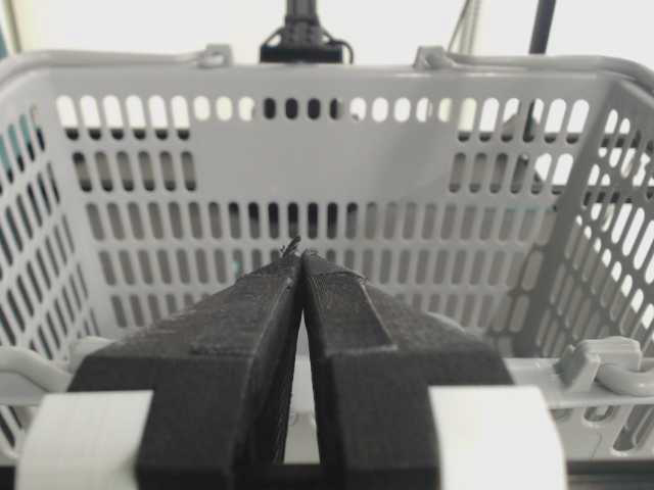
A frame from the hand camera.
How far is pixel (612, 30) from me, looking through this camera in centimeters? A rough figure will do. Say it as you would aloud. One hundred nineteen centimetres
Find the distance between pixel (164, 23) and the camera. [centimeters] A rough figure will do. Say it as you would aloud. One hundred ten centimetres
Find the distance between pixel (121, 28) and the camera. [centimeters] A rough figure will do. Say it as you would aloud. One hundred eleven centimetres
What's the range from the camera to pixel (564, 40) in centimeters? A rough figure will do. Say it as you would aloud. One hundred twenty centimetres
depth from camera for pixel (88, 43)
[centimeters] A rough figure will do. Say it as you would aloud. One hundred thirteen centimetres
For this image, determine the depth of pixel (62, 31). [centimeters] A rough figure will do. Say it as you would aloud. One hundred twelve centimetres
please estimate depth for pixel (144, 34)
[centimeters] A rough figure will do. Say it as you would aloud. One hundred twelve centimetres
